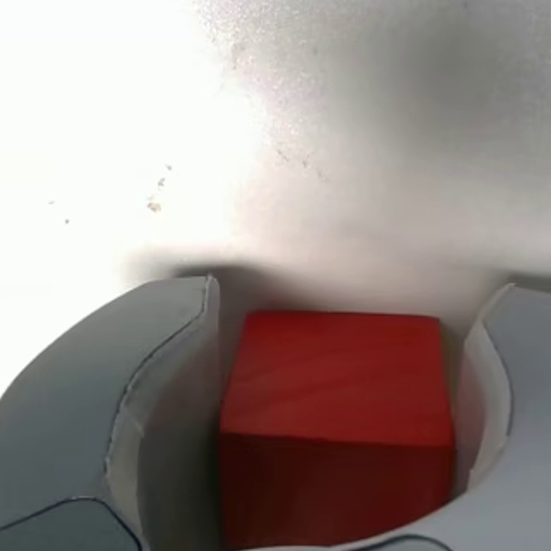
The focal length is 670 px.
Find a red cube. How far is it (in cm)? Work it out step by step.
Location: (335, 417)
Edge pixels: (220, 431), (452, 431)
Apparent size = 452 − 220 = 232 px
Real size ≈ 3.8 cm
Depth = focal length × real size / apparent size = 670 × 3.8 / 232 = 11.0 cm
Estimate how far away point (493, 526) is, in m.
0.063
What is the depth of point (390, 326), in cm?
13.5
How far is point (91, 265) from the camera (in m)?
0.147
